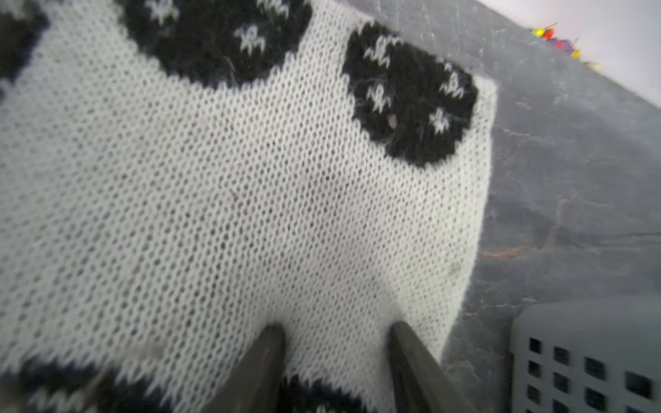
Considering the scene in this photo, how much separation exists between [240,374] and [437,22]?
0.724 ft

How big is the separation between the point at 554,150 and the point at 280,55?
207mm

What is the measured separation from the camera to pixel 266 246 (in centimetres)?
8.5

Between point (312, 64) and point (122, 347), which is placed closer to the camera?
point (122, 347)

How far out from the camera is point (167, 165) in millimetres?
81

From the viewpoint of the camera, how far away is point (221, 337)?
7.9 centimetres

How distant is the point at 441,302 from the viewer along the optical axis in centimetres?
9.8

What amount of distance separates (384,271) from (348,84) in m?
0.07

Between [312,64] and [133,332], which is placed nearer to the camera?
[133,332]

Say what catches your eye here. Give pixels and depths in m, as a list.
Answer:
- marbled desk [572,178]: 0.175 m
- basket [589,321]: 0.102 m
- black-and-white scarf [250,197]: 0.085 m

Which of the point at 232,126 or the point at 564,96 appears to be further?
the point at 564,96

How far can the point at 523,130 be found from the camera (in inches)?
6.68

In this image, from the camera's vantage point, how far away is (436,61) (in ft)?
0.35

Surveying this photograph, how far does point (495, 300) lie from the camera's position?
5.50 inches

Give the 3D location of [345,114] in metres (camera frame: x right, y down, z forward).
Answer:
(0.006, -0.034, 0.096)

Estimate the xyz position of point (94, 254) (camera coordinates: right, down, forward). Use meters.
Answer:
(-0.075, 0.015, 0.073)

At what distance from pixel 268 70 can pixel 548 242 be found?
0.20 metres

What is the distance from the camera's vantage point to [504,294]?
5.58 inches
